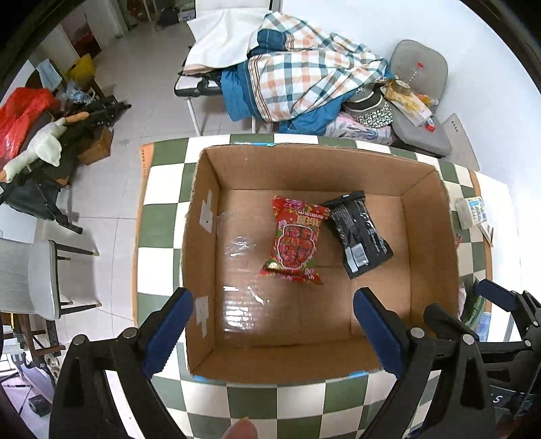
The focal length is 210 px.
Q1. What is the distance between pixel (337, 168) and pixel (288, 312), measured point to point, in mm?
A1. 205 mm.

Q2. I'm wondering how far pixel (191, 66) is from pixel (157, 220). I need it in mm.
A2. 853 mm.

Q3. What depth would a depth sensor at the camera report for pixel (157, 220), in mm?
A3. 298 mm.

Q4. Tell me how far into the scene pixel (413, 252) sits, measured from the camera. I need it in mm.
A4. 286 mm.

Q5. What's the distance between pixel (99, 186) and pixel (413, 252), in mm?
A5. 1629 mm.

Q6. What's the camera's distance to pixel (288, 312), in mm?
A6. 270 mm.

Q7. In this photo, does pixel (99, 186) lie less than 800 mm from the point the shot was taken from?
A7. No.

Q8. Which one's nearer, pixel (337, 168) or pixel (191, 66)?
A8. Pixel (337, 168).

